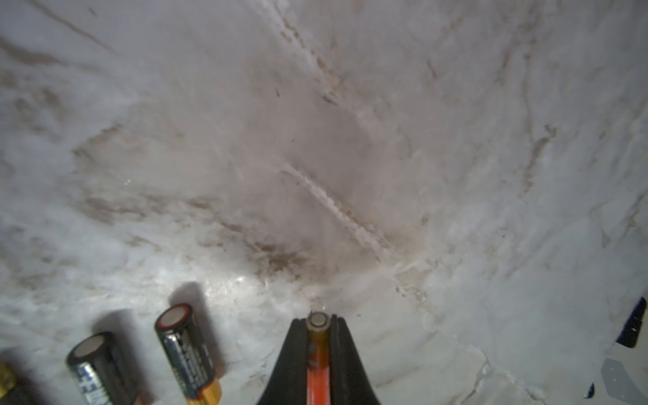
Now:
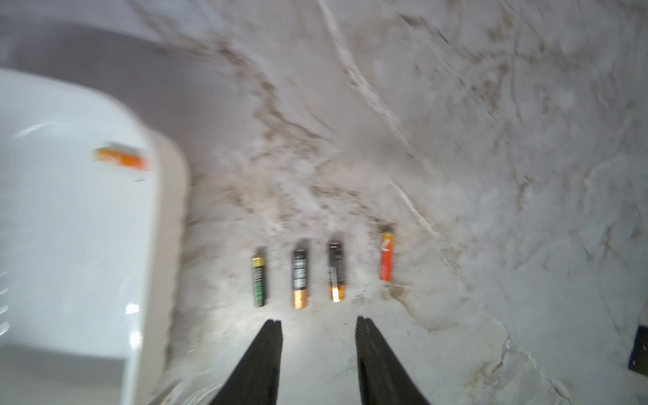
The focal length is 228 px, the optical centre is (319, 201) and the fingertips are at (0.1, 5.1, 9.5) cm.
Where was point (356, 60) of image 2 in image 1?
out of view
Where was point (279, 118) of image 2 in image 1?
out of view
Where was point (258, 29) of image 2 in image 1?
out of view
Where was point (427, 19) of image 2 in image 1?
out of view
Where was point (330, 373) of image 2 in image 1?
out of view
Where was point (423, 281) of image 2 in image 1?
[367, 328]
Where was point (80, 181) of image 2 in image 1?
out of view
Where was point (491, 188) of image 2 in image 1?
[487, 155]
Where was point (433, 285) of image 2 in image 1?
[383, 328]
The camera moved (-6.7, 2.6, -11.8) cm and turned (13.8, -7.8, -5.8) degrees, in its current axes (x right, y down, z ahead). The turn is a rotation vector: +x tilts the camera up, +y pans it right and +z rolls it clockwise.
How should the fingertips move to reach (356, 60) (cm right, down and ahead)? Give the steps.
Same point in image 1: out of view, so can't triangulate
Depth ≈ 20.3 cm
Right of the camera ≈ 3.3 cm
Down from the camera ≈ -11.7 cm
From the fingertips = (right, down, depth) - fingertips = (3.3, -11.7, 20.3) - (0.1, 5.1, 9.5) = (3.2, -16.8, 10.8) cm
Between the fingers? no
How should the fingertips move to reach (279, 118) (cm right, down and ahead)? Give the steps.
Same point in image 1: out of view, so can't triangulate
Depth ≈ 20.2 cm
Right of the camera ≈ -3.5 cm
Down from the camera ≈ -6.8 cm
From the fingertips = (right, down, depth) - fingertips = (-3.5, -6.8, 20.2) - (0.1, 5.1, 9.5) = (-3.6, -11.9, 10.7) cm
Between the fingers? no
